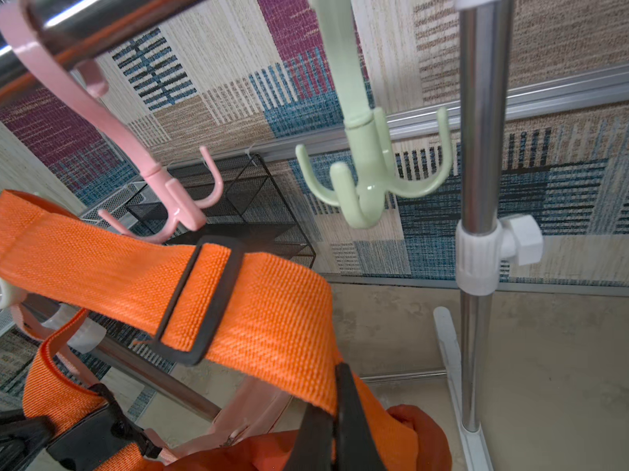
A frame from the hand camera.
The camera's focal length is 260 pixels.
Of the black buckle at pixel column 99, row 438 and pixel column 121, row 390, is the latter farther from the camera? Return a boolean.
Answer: True
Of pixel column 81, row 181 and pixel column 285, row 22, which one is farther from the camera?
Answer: pixel column 81, row 181
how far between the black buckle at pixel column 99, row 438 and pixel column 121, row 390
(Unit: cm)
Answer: 62.9
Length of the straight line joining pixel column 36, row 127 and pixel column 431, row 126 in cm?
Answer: 77.9
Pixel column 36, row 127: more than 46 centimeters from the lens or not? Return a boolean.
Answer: True
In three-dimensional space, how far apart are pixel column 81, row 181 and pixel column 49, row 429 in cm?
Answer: 62.1
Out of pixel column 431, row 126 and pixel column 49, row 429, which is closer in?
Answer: pixel column 49, row 429
